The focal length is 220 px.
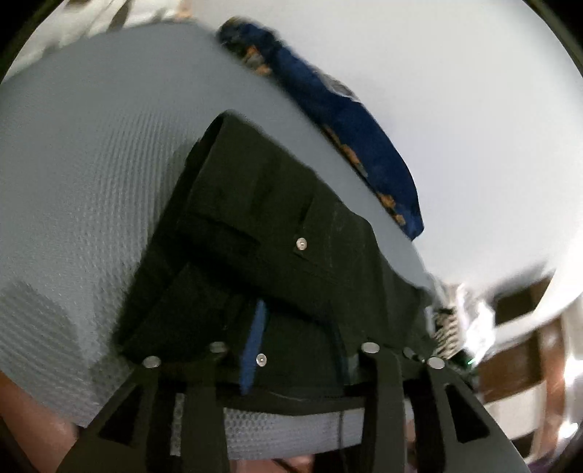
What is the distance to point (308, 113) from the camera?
1.466ft

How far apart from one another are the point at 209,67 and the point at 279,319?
36.7 cm

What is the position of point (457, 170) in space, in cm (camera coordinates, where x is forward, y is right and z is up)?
(56.3, 54.6, 24.7)

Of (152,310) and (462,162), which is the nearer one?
(152,310)

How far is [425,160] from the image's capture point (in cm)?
57.2

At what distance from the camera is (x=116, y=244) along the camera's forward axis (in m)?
0.117

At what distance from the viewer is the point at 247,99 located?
0.292 meters

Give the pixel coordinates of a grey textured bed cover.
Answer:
(73,200)

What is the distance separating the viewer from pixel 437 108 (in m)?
0.433

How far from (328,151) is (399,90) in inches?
11.15

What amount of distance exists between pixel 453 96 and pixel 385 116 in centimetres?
22.2

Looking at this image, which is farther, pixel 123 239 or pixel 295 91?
pixel 295 91

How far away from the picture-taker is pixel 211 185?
0.463 feet

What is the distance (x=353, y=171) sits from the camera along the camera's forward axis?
0.526m

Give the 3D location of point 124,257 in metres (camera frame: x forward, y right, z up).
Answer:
(0.119, -0.112, -0.008)

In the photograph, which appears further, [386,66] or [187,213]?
[386,66]

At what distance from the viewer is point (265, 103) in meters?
0.329

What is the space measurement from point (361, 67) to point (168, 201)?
54.3 centimetres
